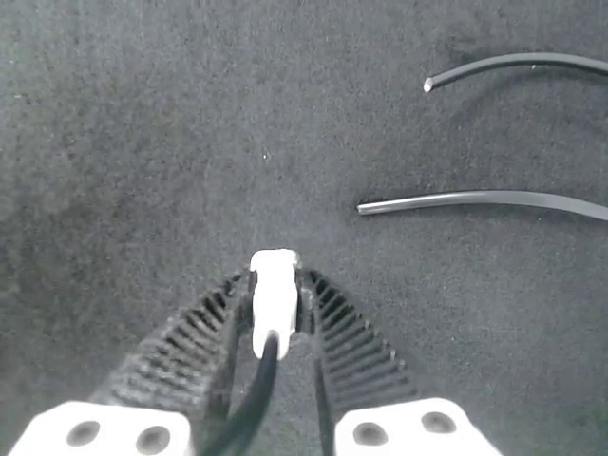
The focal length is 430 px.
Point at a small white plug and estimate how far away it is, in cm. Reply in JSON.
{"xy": [274, 295], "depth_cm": 11.6}
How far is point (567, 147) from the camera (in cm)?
16.5
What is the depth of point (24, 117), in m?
0.175
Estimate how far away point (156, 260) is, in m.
0.181
